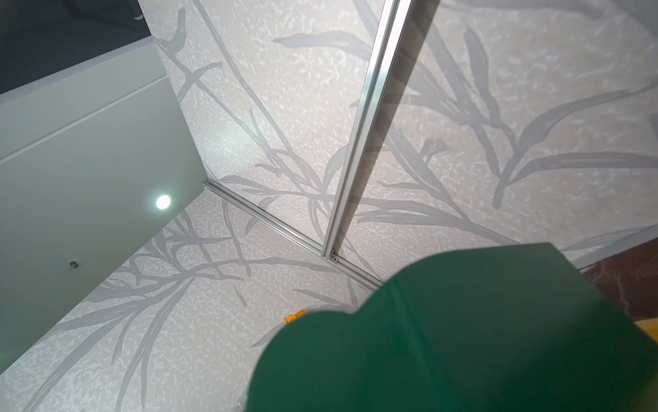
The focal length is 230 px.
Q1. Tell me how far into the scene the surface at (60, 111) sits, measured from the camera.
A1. It's about 1.232 meters away.

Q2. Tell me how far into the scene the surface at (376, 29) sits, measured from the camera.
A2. It's about 0.320 meters away.

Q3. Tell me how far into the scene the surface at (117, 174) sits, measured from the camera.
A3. It's about 1.612 meters away.

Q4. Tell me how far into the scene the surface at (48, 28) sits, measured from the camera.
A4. It's about 1.435 meters away.

